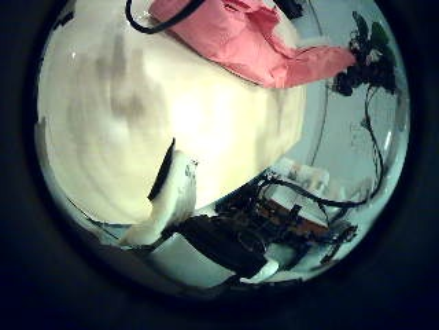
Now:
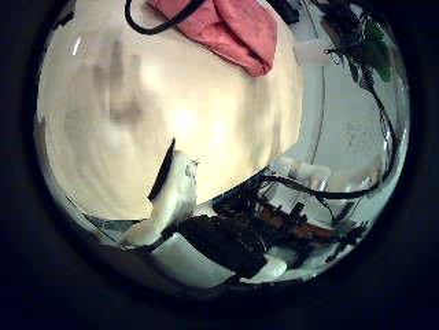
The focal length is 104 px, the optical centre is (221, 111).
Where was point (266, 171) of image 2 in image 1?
[267, 171]
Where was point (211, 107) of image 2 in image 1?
[212, 116]
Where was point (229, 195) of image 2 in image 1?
[229, 196]
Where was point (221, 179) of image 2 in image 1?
[222, 183]
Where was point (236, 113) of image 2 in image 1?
[238, 119]
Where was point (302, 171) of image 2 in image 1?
[302, 172]
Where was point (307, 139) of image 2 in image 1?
[309, 138]
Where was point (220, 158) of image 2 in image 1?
[221, 165]
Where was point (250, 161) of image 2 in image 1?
[251, 165]
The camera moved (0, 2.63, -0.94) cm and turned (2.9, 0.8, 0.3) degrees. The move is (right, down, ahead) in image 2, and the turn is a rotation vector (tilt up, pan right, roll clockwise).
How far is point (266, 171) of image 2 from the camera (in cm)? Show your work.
Match in image 1: (267, 171)
Lens distortion: too large to triangulate
Estimated depth ~ 47.9 cm
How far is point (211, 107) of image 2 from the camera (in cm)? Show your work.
Match in image 1: (212, 116)
Lens distortion: small
Without the rotation = (212, 116) rotated by (-2.9, -0.8, -0.3) degrees = (211, 121)
Parallax in y = 121 - 107 = 14 px
Pixels from centre = 121 - 111 = 10 px
Depth = (focal length * move down - pixels from centre * move ahead) / parallax = (104 * 2.63 - 10 * (-0.94)) / 14 = (273.52 - (-9.4)) / 14 = 282.92 / 14 = 20.2 cm
